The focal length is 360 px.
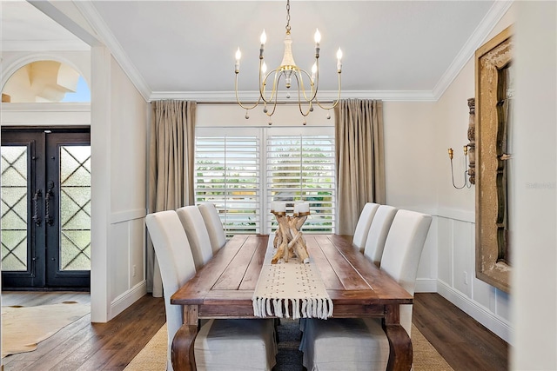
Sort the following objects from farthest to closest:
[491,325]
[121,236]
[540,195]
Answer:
[121,236] > [491,325] > [540,195]

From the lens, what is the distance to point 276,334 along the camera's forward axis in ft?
9.14

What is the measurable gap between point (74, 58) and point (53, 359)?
307 centimetres

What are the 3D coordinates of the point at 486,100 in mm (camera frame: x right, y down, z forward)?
(1675, -685, 2887)

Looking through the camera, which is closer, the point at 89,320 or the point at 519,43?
the point at 519,43

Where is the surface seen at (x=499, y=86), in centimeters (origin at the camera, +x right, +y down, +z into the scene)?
(170, -76, 275)

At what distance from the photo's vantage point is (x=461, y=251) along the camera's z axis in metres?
3.63

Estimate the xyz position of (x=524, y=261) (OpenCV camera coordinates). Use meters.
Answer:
(0.26, 0.08, 0.37)

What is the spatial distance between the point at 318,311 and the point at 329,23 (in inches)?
103

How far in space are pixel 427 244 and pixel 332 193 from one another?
1284mm

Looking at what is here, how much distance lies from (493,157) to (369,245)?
1212mm

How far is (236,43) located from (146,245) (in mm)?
2534

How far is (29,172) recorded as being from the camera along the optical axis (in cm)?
425

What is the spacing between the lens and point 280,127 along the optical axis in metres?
4.38

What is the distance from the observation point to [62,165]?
14.0 feet

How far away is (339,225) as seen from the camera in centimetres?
419

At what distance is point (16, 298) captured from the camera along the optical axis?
13.2ft

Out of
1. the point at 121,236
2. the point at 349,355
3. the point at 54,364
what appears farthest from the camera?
the point at 121,236

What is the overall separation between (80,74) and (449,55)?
392 centimetres

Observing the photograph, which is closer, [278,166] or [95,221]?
[95,221]

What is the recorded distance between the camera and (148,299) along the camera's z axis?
4.06 metres

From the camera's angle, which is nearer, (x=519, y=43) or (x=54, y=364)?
(x=519, y=43)

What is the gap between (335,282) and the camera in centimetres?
182
